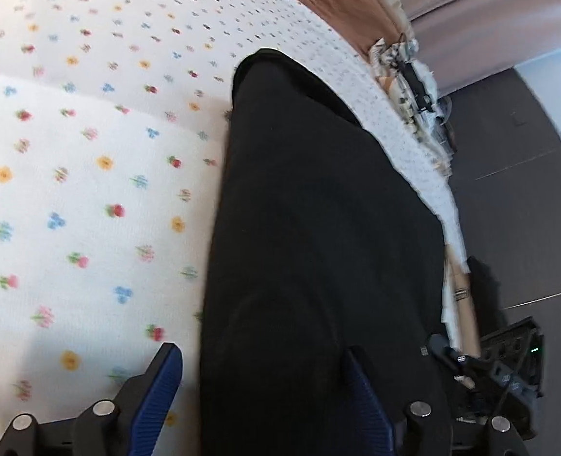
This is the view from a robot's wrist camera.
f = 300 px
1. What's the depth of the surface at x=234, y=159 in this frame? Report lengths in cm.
It's 14.7 cm away.
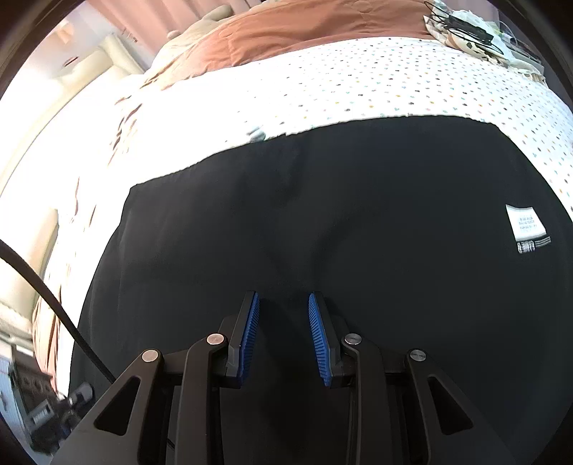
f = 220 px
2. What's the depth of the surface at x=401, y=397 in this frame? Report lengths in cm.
It's 6.0 cm away.
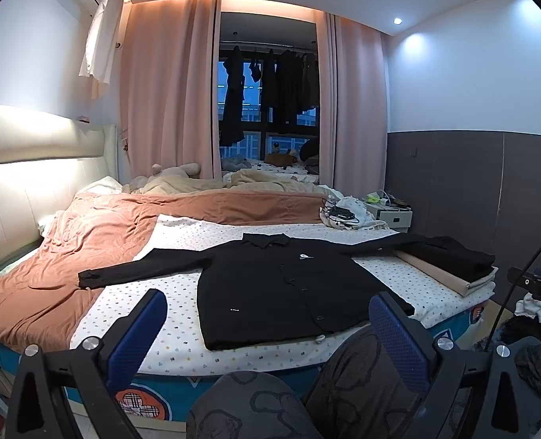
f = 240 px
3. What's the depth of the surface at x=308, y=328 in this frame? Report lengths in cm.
It's 42.2 cm away.
